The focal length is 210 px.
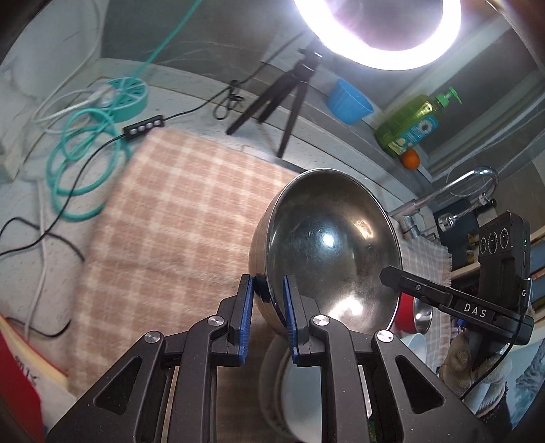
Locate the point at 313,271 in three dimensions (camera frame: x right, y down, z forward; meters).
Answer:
(0.036, 0.036, 0.165)

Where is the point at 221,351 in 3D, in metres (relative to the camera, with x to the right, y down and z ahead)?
(-0.017, 0.045, 0.064)

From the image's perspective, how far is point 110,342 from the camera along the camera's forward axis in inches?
5.40

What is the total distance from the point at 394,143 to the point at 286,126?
324 mm

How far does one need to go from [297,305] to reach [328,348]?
0.03 metres

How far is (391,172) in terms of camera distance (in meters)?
0.52

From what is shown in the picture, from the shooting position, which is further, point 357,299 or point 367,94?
point 367,94

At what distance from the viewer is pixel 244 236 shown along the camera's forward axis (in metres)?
0.25

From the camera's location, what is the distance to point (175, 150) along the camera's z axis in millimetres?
252

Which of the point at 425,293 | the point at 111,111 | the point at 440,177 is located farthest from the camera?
the point at 440,177

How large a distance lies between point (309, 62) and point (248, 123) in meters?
0.19

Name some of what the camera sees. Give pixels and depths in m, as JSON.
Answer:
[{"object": "tripod", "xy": [282, 95], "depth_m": 0.306}, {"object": "large steel bowl", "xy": [327, 245], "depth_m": 0.176}]

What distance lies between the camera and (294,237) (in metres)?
0.16

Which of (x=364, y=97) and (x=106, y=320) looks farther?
(x=364, y=97)

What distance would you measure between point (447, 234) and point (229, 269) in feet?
2.67

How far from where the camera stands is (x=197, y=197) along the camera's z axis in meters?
0.24

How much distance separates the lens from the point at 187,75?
310 mm

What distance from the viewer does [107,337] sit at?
0.14 meters
